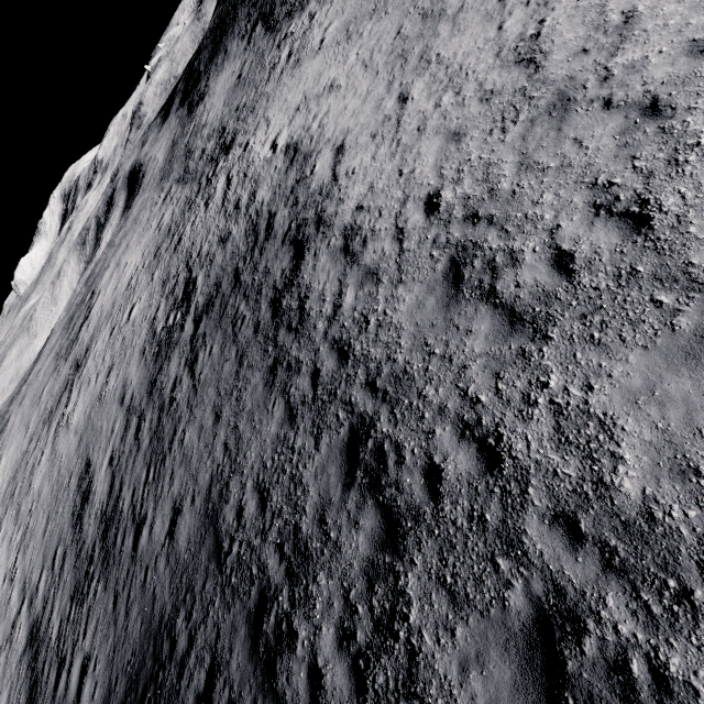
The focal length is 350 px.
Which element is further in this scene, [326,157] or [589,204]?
[326,157]

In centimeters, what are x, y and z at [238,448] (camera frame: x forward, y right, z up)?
(1029, -333, -281)

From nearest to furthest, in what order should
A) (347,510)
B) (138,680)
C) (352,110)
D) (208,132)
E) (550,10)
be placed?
(347,510) → (550,10) → (138,680) → (352,110) → (208,132)

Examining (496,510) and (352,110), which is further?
(352,110)

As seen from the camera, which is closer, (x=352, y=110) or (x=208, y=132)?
(x=352, y=110)

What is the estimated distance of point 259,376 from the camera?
35.6 ft

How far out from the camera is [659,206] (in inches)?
201

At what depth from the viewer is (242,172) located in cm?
2070

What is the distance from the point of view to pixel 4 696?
59.3 ft

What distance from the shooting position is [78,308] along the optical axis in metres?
43.8

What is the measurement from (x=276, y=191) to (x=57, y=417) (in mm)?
25945

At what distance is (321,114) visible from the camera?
16.1 meters

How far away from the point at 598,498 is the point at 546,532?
0.78m

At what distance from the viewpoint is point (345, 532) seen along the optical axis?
6.70m

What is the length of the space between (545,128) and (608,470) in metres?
6.66

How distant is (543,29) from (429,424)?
9.86m

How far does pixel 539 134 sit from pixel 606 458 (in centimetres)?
640

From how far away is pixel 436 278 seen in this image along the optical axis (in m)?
7.43

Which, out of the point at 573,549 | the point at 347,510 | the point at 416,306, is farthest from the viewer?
the point at 416,306

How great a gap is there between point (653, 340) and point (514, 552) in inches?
131

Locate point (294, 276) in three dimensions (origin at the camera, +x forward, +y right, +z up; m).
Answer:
(11.55, -1.90, 2.47)

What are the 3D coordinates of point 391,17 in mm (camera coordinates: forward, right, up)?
(15586, 1729, 14831)

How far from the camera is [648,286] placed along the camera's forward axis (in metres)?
4.80
